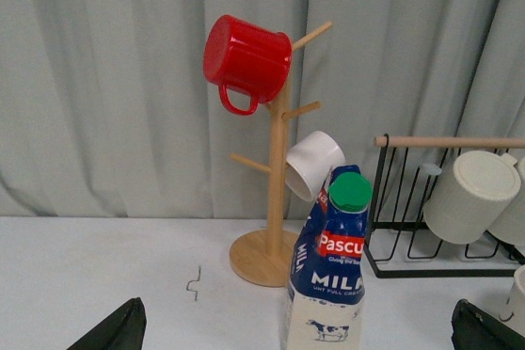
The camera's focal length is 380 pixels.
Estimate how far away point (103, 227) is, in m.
0.615
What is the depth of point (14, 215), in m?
0.636
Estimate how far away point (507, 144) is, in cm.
48.4
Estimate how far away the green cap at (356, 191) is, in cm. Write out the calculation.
Actual span ≈ 3.3 cm
Endpoints: (329, 191), (372, 191)
Apparent span = 372 - 329 = 43 px
Depth = focal length · actual span / apparent span = 380 · 3.3 / 43 = 29.2 cm
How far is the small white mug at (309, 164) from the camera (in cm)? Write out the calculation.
Actual span ≈ 8.8 cm
Endpoints: (290, 188), (332, 138)
Apparent span = √((332 - 290)² + (188 - 138)²) = 65 px
Depth = focal length · actual span / apparent span = 380 · 8.8 / 65 = 51.4 cm
